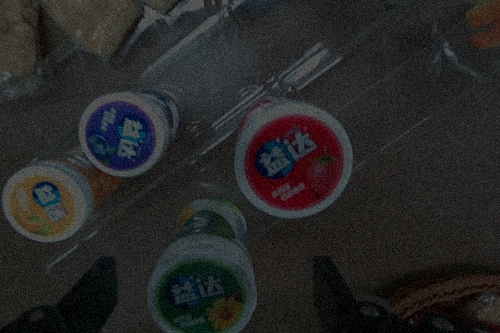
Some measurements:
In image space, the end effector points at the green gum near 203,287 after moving down.
